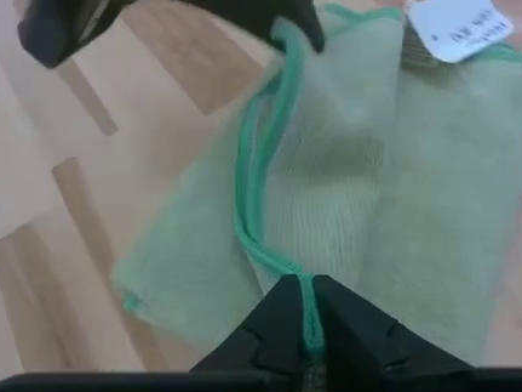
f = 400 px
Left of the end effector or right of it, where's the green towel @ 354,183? right
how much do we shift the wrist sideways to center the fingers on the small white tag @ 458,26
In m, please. 0.082 metres to the right
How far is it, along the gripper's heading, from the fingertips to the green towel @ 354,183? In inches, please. 2.2 inches
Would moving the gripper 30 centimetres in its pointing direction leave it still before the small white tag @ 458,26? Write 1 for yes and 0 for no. 0
